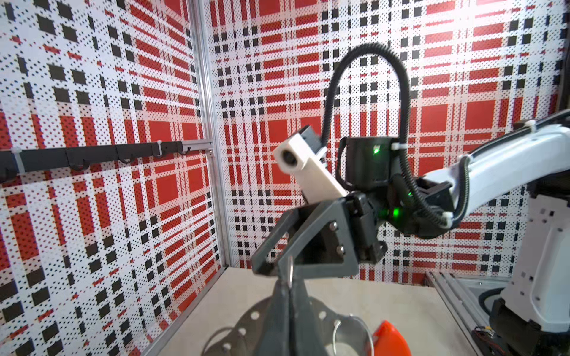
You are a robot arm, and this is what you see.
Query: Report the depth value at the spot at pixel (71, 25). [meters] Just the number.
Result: 0.360
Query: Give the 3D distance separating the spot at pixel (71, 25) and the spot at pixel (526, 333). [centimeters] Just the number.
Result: 90.7
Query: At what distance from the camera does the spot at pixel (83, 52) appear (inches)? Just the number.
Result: 14.8
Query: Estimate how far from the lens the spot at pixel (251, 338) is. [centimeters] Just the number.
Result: 9.0
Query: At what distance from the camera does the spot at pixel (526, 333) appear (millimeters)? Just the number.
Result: 317
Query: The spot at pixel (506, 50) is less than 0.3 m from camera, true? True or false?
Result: false
